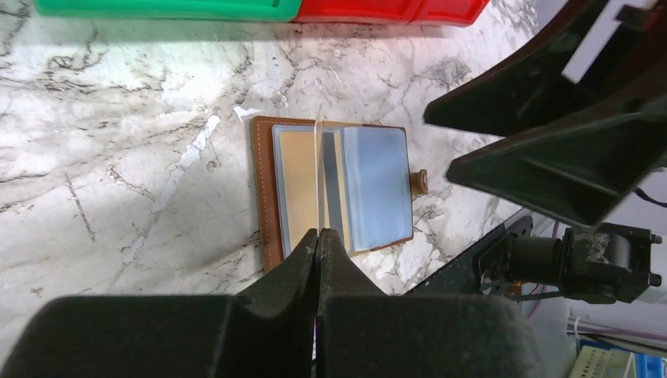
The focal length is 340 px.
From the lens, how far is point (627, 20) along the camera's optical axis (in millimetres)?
190

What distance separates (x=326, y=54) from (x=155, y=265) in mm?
184

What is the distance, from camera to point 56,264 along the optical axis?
14.6 cm

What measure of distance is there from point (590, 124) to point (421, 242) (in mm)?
206

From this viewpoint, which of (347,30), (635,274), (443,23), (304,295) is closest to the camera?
(304,295)

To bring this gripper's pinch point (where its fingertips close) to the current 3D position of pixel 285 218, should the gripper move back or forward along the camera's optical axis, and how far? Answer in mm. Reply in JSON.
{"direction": "forward", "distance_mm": 66}

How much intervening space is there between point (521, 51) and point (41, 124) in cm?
26.0

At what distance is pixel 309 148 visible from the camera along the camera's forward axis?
0.754ft

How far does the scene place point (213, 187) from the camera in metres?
0.194

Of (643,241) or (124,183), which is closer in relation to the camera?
(124,183)

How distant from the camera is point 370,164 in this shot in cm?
26.9

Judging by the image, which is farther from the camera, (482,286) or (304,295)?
(482,286)

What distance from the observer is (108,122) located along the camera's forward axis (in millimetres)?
160

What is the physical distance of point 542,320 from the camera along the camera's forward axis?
1.896 feet

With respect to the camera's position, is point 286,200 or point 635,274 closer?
point 286,200

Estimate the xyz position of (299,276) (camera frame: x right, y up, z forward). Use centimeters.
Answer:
(-1.0, -2.2, 9.1)

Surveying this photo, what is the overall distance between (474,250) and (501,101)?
0.779 ft

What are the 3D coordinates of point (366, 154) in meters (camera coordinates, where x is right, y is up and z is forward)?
(0.023, 0.030, 0.267)

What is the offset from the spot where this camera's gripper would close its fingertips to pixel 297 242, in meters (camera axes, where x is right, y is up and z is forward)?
(-0.018, -0.013, 0.072)

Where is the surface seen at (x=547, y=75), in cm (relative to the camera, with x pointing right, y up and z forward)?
(13.4, 7.5, 21.4)

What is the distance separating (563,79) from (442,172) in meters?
0.163

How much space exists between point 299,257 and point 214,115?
125mm

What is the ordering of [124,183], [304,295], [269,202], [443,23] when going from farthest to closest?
1. [443,23]
2. [269,202]
3. [124,183]
4. [304,295]

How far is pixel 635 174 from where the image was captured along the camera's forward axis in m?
0.158

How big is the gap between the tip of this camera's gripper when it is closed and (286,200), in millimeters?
72

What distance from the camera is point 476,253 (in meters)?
0.417

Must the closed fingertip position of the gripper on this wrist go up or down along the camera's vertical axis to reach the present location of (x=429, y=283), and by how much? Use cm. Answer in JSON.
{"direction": "down", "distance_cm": 7.3}
